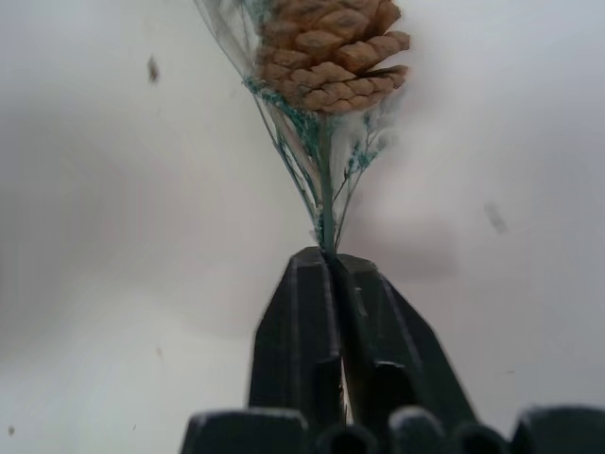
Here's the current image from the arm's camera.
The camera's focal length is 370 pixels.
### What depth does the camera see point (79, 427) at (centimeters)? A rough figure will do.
12 cm

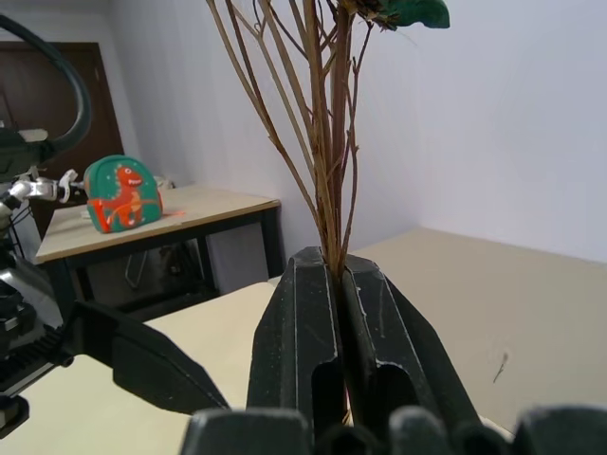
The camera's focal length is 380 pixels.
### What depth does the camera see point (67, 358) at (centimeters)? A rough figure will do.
16 cm

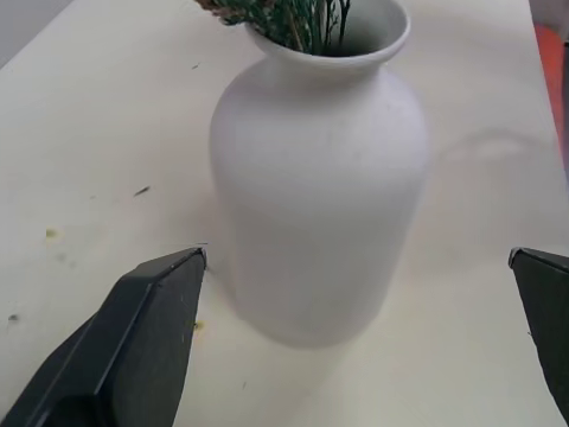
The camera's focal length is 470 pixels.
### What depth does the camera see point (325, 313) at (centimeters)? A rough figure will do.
20 cm

